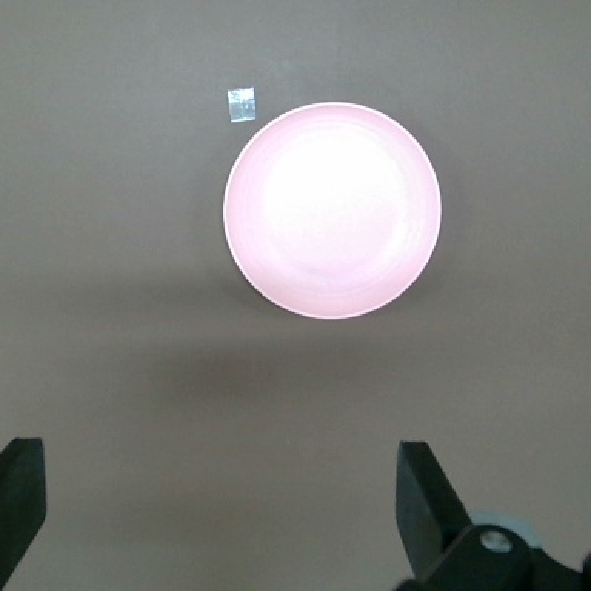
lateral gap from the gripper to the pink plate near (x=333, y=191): 77 mm right.
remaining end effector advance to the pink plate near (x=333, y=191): 397 mm.
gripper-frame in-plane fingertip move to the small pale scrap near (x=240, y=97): 8 mm left, 149 mm up.
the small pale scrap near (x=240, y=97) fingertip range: 432 mm.
